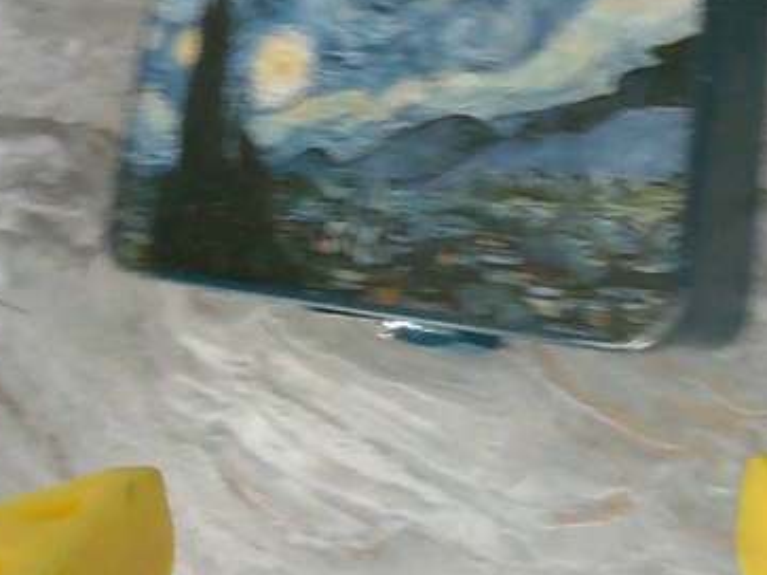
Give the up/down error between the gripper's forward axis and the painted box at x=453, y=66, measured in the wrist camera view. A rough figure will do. up by 15 mm
